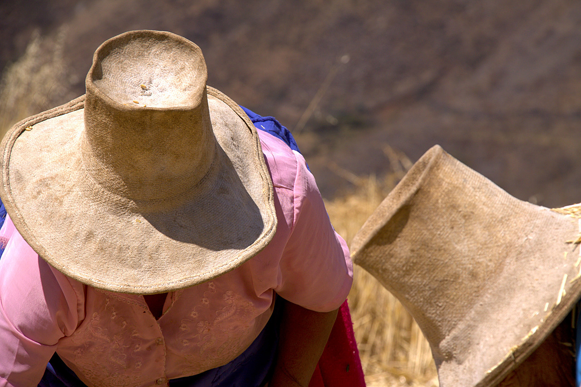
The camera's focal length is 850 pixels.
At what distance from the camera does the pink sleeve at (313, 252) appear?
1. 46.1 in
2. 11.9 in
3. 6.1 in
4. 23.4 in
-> 1. 46.1 in
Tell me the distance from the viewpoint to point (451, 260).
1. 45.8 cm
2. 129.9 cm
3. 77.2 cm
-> 2. 129.9 cm
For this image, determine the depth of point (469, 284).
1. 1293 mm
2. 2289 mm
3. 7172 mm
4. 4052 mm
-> 1. 1293 mm
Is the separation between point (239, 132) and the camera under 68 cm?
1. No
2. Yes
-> 1. No
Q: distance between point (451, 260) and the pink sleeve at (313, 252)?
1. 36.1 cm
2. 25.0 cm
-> 2. 25.0 cm
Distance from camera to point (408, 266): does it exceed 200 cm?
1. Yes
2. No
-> 2. No
